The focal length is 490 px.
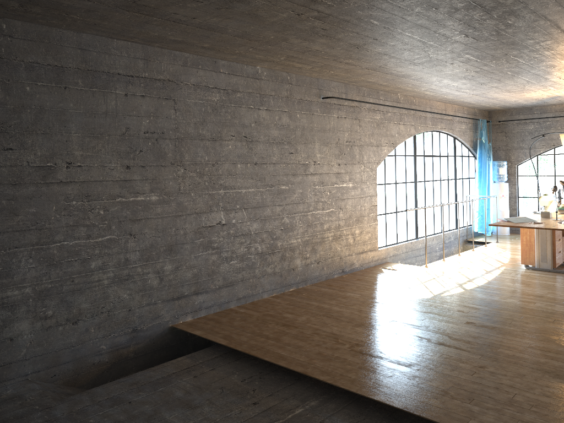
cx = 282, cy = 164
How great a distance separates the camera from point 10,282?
3.45m

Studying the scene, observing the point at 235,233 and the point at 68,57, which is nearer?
the point at 68,57

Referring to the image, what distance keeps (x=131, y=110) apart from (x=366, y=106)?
364cm

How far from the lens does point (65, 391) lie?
11.5 ft

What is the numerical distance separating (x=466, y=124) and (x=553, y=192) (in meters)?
2.34

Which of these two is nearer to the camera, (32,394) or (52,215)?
(32,394)

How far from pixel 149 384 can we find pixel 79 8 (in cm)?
263

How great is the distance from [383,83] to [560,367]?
13.2 feet

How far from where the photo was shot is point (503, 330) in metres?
4.11

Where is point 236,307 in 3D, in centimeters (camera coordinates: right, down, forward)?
(-47, 146, 495)

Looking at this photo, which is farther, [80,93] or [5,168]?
[80,93]

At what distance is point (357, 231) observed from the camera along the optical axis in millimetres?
6587

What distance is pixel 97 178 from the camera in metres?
3.93

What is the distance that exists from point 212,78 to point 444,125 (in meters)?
5.22

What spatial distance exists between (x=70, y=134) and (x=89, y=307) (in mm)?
1382

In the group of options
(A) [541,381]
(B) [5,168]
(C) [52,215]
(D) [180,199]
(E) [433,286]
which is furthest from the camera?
(E) [433,286]

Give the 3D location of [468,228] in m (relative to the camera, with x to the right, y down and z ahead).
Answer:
(3.58, 1.23, 9.31)

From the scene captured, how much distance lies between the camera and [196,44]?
14.1 ft

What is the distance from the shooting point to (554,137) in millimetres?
9307

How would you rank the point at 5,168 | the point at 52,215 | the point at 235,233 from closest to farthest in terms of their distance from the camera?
the point at 5,168
the point at 52,215
the point at 235,233

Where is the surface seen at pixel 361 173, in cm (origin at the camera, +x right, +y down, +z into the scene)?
(109, 13, 668)

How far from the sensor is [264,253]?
5.30 m

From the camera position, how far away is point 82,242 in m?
3.83
